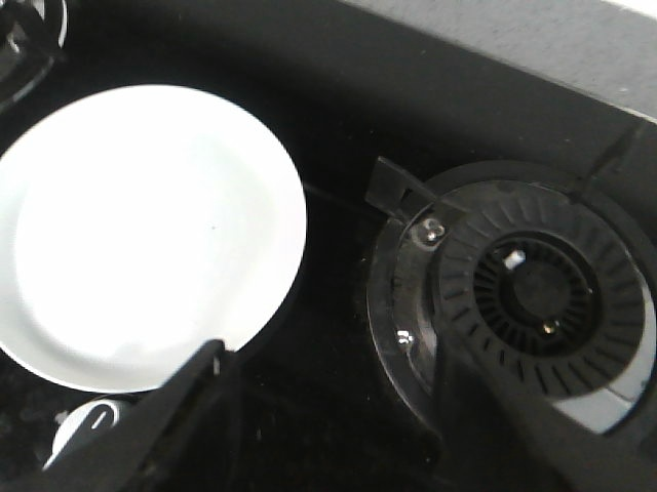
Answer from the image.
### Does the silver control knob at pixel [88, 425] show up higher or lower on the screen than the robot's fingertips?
Lower

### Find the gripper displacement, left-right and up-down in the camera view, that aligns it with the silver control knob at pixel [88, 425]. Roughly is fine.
Left 0.11 m, down 0.09 m

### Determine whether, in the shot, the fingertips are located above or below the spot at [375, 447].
Above

